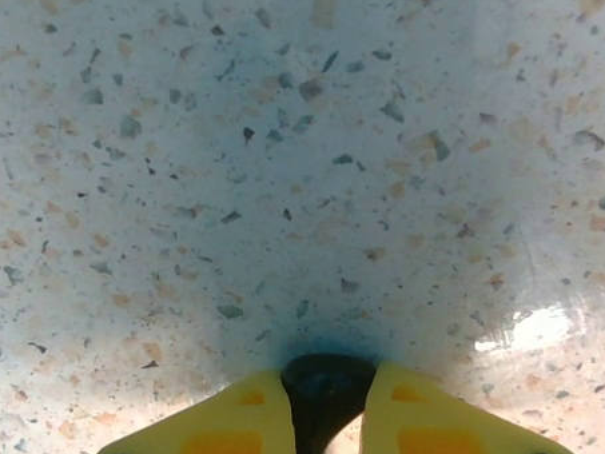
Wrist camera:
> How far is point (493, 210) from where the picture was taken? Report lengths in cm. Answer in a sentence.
The distance between the lens and point (493, 210) is 8.0 centimetres.
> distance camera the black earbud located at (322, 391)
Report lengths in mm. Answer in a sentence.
Measured from the camera, the black earbud located at (322, 391) is 84 millimetres away.
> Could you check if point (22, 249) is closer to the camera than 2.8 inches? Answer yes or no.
no
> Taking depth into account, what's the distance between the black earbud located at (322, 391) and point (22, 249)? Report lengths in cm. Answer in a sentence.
The segment joining the black earbud located at (322, 391) and point (22, 249) has a length of 5.7 centimetres.
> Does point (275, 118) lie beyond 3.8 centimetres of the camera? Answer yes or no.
yes
